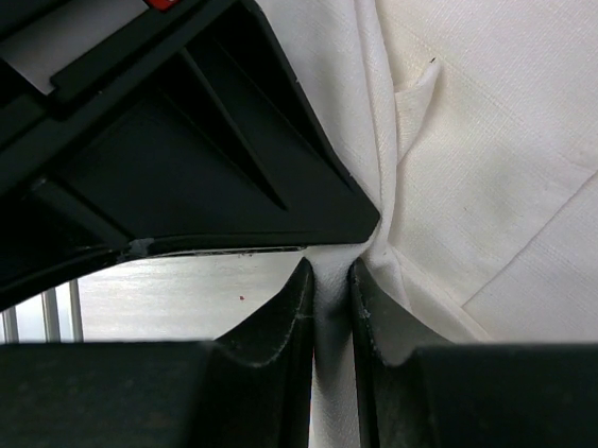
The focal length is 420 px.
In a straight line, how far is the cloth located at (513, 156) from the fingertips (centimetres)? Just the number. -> 7.3
